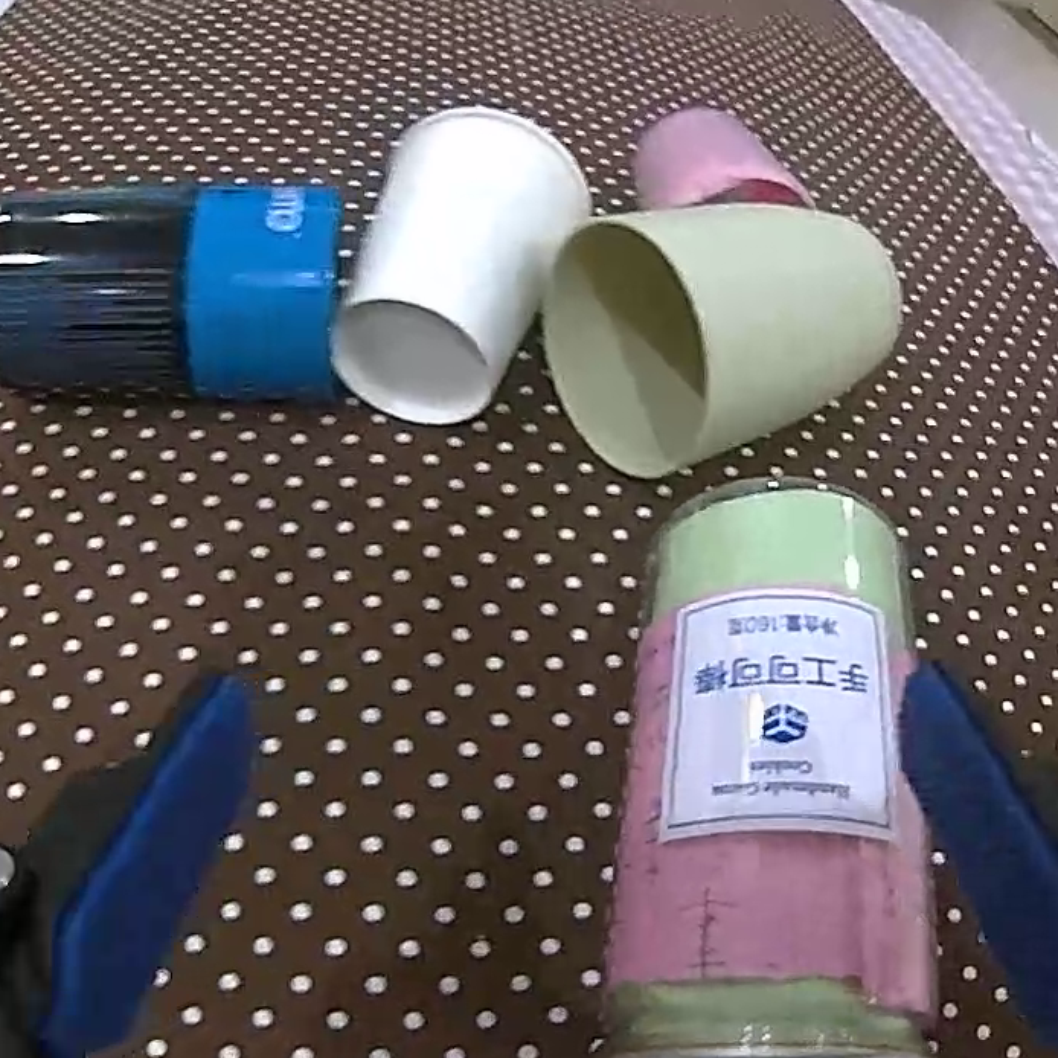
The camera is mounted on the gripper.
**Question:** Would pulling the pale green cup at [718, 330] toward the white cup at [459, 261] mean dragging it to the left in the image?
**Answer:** Yes.

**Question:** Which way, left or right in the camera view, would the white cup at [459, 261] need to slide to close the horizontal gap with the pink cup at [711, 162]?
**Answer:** Right.

